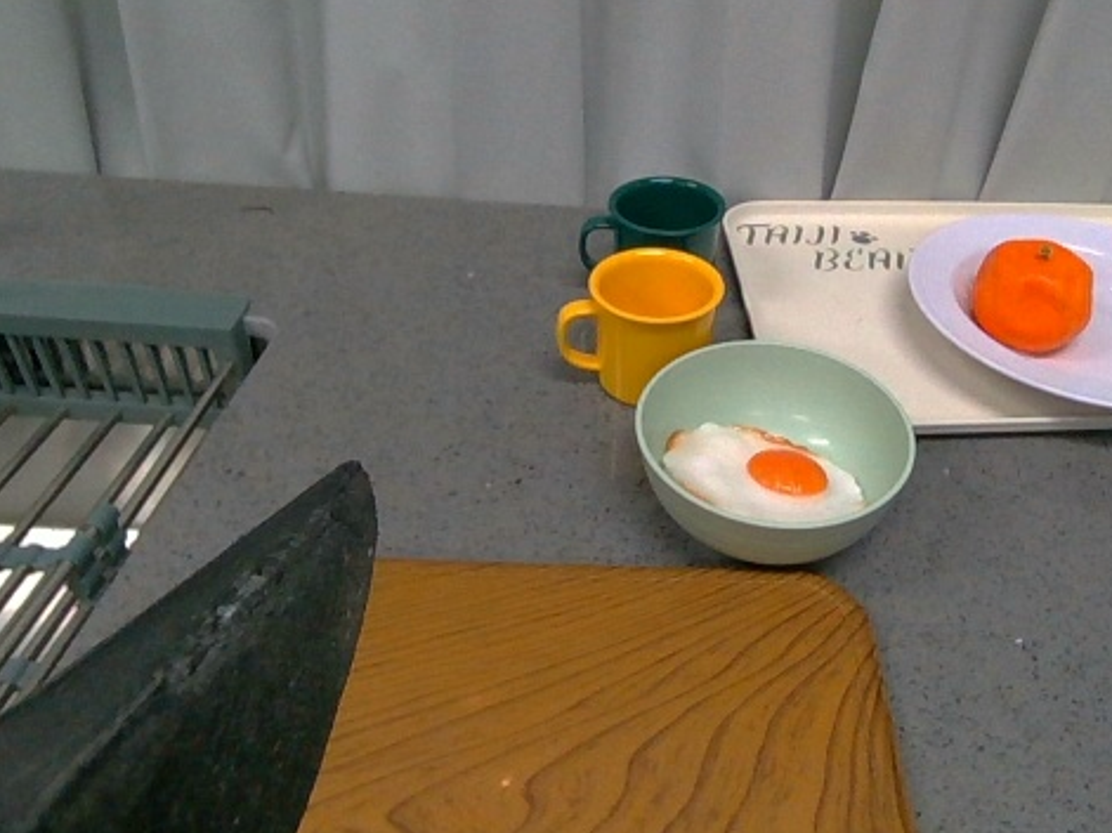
<question>How wide is the orange, for grasping purposes?</question>
<answer>0.072 m</answer>
<question>Tell me the distance from the viewpoint to the wooden board.</question>
<answer>0.368 m</answer>
<question>How far from the camera would you say the sink rack is?</question>
<answer>0.603 m</answer>
<question>Could you estimate how far the orange is from the camera?</question>
<answer>0.583 m</answer>
